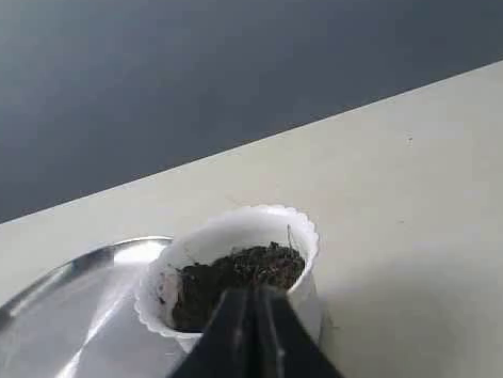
In image terms, the vertical direction the plate at (46,346) must move to reach the pot at (238,261) is up.
Decreasing the gripper's distance from the plate at (46,346) requires a lateral move to the left.
The gripper is, relative to the pot at (238,261) in this image, on the right.
